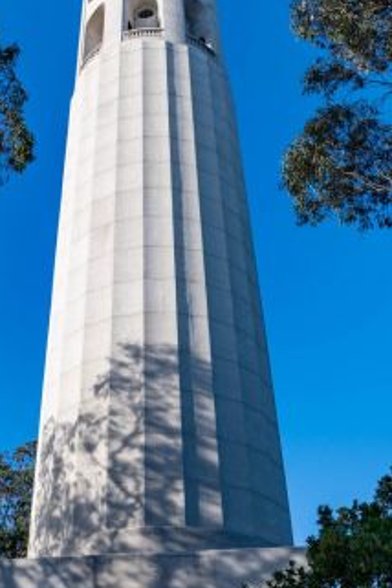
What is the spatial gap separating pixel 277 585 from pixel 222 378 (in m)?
10.7

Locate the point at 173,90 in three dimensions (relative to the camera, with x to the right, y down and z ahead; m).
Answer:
(-0.84, -7.31, 30.18)

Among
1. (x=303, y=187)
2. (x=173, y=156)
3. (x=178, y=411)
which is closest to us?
(x=303, y=187)

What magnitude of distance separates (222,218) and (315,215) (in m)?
8.64

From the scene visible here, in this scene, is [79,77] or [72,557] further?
[79,77]

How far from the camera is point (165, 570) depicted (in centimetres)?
2042

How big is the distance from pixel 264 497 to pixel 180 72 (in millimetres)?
15473

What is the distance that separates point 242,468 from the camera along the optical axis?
24.1 meters

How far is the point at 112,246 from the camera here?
26780 millimetres

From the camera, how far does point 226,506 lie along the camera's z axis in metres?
23.0

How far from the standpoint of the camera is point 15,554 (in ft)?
121

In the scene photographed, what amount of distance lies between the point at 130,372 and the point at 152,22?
1614cm

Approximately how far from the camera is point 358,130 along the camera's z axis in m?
19.4

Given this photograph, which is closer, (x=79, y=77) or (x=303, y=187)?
(x=303, y=187)

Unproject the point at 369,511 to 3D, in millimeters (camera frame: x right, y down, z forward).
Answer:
(2809, 3557, 14224)

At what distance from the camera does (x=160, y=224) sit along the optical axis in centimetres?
2685

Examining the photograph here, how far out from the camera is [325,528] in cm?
1418

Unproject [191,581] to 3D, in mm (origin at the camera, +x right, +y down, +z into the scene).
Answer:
(-137, 6774, 20246)

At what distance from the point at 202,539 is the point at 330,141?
410 inches

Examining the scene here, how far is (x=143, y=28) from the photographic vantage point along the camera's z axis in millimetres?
32725

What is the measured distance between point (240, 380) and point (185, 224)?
5.37 metres

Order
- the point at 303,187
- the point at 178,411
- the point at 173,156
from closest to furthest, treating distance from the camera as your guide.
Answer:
the point at 303,187 → the point at 178,411 → the point at 173,156

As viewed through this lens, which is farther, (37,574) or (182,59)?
(182,59)
